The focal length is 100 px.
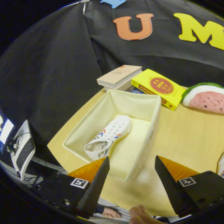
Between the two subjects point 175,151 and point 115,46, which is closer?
point 175,151

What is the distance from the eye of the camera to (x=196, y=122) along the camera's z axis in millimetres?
314

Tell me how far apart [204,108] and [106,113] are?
1.492 ft

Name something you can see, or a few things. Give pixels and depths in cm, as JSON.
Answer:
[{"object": "yellow book", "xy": [158, 88], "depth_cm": 43.3}, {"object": "open cream fabric storage box", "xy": [147, 107], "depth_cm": 32.7}, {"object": "watermelon-slice plush", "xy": [208, 98], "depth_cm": 28.1}, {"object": "beige book", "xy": [119, 75], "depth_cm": 56.6}, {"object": "round pale wooden table", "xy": [196, 140], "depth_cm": 26.0}]

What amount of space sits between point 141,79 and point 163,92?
136 mm

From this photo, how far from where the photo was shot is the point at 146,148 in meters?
0.211

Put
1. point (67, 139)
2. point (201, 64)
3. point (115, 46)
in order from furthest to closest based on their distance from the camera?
point (115, 46) → point (201, 64) → point (67, 139)

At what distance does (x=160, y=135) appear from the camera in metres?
0.330

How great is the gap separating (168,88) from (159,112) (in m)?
0.266

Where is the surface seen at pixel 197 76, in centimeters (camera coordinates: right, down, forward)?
(57.9, -30.9, 47.1)

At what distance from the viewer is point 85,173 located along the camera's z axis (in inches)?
3.68

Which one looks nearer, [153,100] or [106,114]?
[153,100]

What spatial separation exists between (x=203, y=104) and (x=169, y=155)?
318mm

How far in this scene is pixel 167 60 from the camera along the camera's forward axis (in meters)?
0.545

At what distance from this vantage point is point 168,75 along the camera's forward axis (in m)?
0.624

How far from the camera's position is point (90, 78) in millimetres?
929

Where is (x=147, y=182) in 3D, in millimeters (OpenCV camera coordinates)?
(94, 250, 219)

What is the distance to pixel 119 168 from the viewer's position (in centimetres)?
28.0
